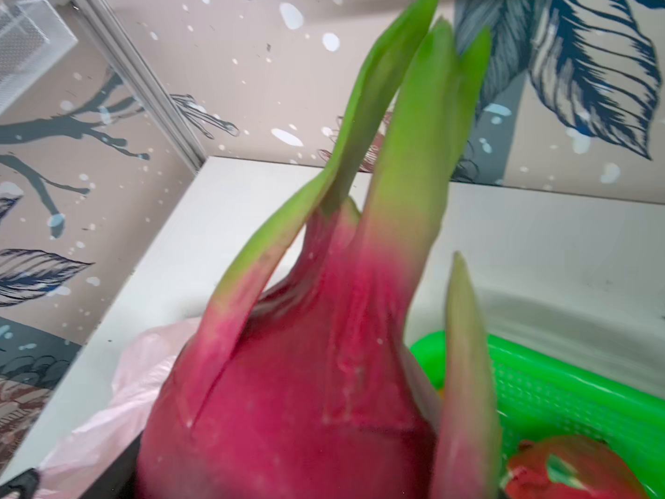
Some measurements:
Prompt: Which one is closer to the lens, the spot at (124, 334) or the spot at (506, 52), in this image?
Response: spot at (506, 52)

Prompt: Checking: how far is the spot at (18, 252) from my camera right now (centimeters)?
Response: 46.3

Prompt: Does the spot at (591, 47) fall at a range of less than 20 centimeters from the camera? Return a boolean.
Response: False

